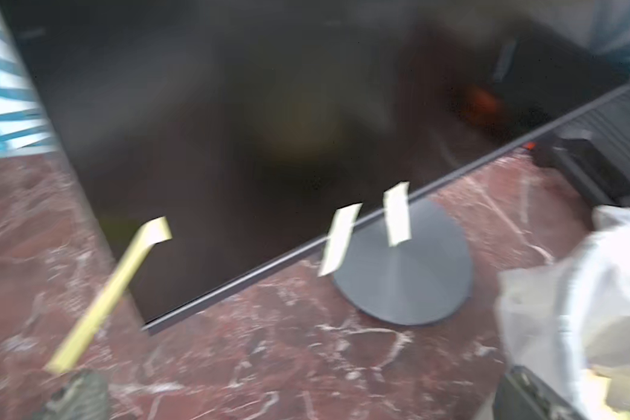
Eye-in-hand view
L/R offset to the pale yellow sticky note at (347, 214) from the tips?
Approximately 4 cm to the right.
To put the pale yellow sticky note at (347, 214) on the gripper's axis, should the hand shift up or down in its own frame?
It's down in the gripper's frame.
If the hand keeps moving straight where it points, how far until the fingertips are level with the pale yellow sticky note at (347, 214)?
About 21 cm along the axis.
